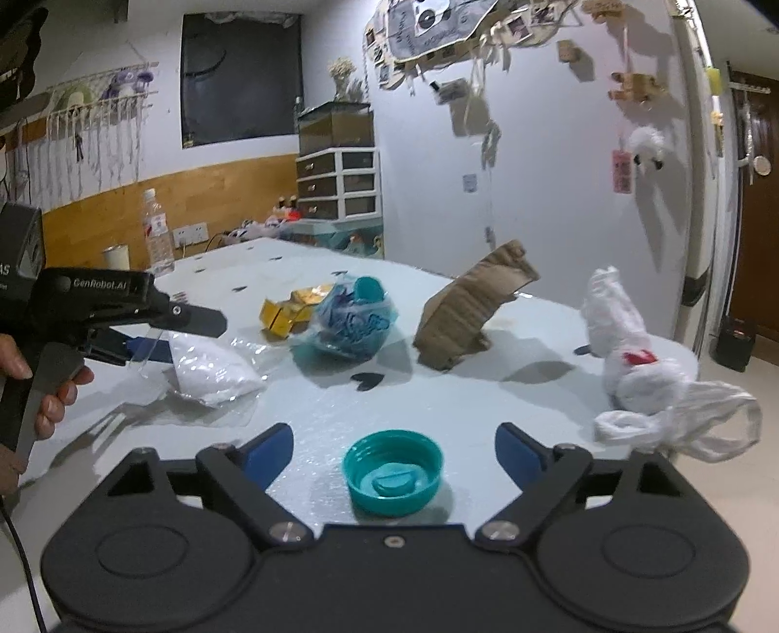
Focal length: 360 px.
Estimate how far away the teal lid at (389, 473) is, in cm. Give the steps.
Actual size ≈ 4.7 cm
Endpoints: (343, 473), (440, 473)
Apparent size = 440 - 343 = 97 px
Distance from the camera = focal length × actual size / apparent size = 360 × 4.7 / 97 = 17.4 cm
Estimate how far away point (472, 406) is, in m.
0.240
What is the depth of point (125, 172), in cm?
116.2
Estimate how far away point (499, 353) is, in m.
0.304
